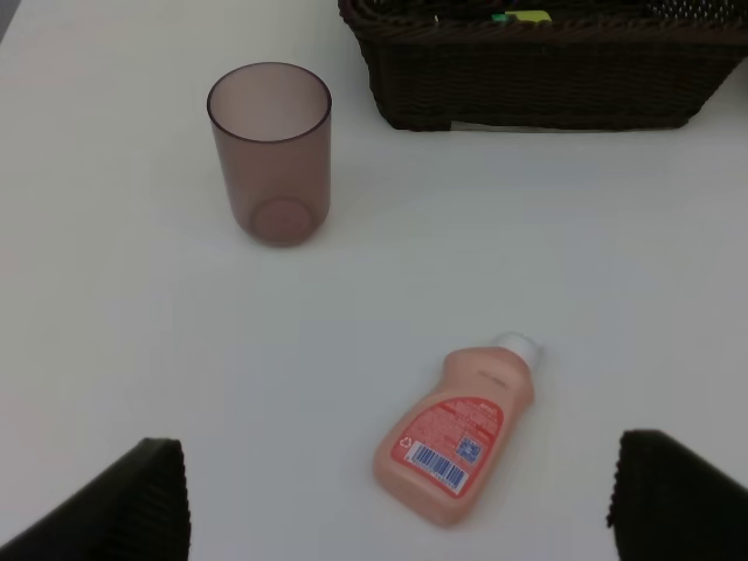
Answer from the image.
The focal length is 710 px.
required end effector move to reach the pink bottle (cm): right: 2.5, down: 14.4, forward: 18.9
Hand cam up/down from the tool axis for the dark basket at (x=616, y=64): up
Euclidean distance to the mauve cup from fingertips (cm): 35.1
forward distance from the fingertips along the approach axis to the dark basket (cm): 39.1
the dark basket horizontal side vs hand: right
